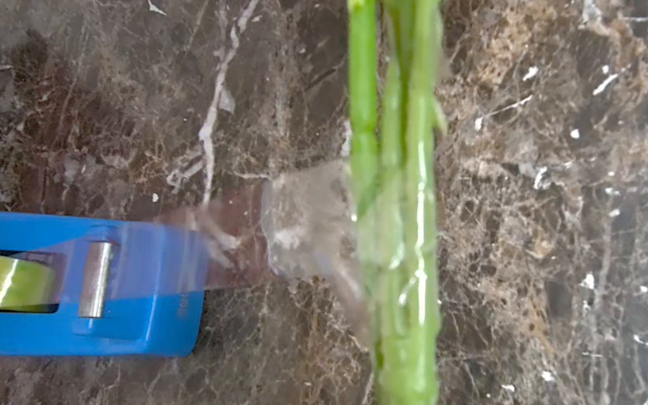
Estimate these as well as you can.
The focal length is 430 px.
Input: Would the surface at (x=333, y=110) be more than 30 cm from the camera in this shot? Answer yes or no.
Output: no
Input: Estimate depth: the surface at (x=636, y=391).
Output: around 11.6 cm
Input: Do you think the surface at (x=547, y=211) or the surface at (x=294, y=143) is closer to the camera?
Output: the surface at (x=547, y=211)
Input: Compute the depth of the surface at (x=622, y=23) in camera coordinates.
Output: around 14.9 cm
